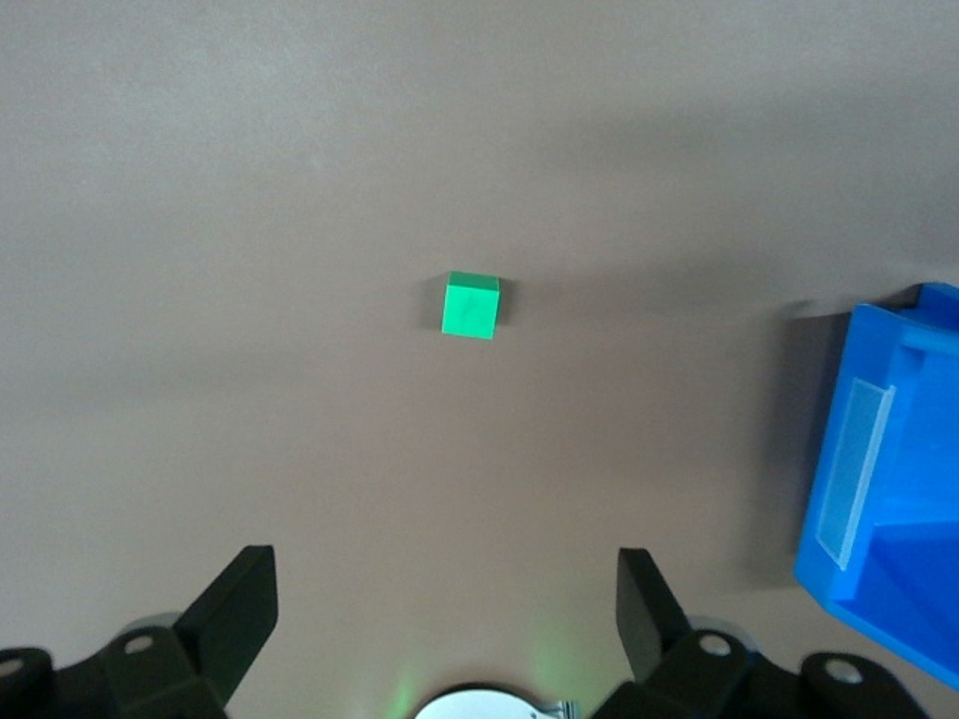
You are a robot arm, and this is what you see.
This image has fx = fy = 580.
Does the blue bin at (884, 397) come before or after the image centre in a right-to-left scan?
(A) after
(B) before
-> B
Does hugging the left side of the frame give less or more clearance from the blue bin at (884, 397) than hugging the right side?
(A) more
(B) less
-> A
